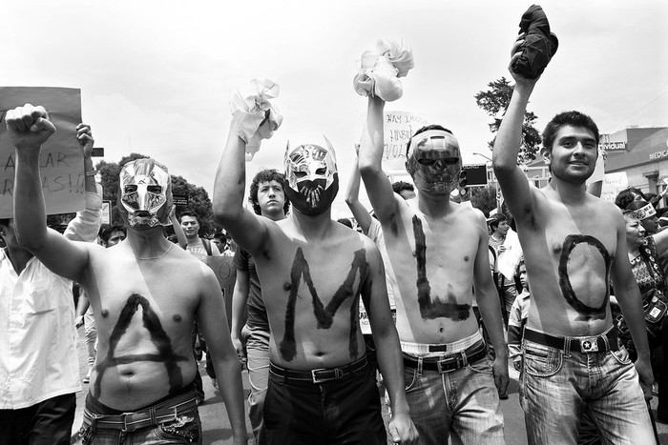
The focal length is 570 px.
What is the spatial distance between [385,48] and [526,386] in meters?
2.18

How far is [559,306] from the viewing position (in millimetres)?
3285

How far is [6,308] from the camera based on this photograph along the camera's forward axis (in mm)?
3646

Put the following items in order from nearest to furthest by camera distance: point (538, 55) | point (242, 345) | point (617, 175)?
point (538, 55) → point (242, 345) → point (617, 175)

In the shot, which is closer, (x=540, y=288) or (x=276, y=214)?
(x=540, y=288)

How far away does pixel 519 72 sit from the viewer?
9.81ft

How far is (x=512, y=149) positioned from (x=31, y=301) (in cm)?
312

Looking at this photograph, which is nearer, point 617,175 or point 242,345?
point 242,345

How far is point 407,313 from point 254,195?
2.49m

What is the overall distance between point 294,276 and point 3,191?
1837 mm

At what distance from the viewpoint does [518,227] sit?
3412 millimetres

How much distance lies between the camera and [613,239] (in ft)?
11.2

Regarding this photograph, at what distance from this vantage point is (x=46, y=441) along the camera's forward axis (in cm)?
349

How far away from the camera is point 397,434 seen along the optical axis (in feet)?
9.57

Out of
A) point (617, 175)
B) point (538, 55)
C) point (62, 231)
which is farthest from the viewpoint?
point (617, 175)

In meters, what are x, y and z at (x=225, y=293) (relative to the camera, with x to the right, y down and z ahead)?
(-1.26, 0.83, 6.62)

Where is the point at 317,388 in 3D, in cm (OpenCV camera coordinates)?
(-8, 83, 284)

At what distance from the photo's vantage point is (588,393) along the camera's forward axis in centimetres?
320

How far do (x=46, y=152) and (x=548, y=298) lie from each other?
3107 mm

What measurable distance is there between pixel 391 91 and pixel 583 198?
137 cm

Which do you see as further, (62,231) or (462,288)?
(62,231)

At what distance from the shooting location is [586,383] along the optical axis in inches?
125

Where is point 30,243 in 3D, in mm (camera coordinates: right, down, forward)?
(-1427, 99, 2672)
